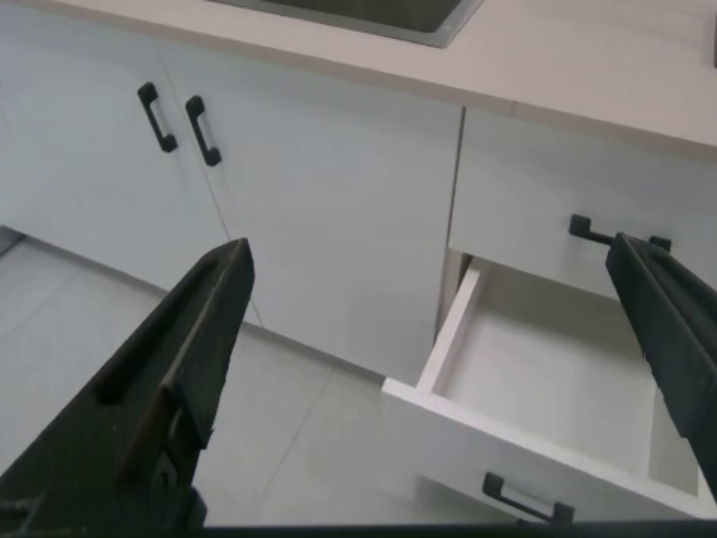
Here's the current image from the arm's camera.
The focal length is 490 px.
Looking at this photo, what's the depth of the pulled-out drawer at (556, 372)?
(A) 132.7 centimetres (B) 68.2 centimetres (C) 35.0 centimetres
(B)

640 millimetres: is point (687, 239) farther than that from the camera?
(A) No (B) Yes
(A)

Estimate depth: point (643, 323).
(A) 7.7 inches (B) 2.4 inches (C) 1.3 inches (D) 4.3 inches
(D)

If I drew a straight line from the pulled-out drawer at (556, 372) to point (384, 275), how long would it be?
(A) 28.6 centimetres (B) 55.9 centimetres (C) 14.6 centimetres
(A)

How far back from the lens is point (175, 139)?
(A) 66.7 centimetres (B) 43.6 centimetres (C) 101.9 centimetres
(A)

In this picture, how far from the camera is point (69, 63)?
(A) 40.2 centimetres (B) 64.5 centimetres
(B)

